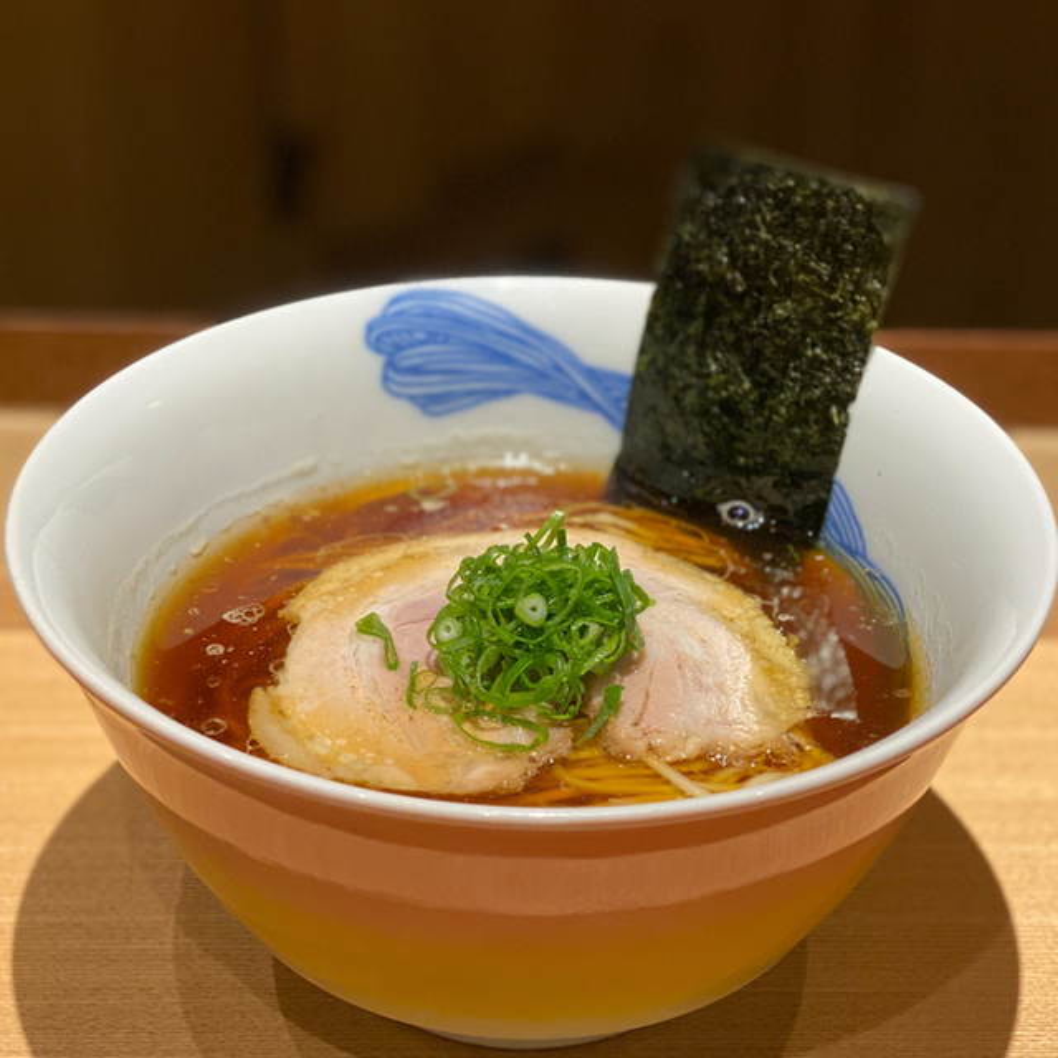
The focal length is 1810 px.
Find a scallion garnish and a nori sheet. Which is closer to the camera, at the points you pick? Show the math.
Scallion garnish: pixel (533, 633), depth ≈ 32.3 cm
Nori sheet: pixel (757, 343), depth ≈ 38.6 cm
Depths: 32.3 < 38.6
Closer to the camera: scallion garnish
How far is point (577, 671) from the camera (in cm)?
32.4
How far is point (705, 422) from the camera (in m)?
0.40
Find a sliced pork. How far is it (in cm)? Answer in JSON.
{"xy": [428, 751], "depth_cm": 32.6}
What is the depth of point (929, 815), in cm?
35.6
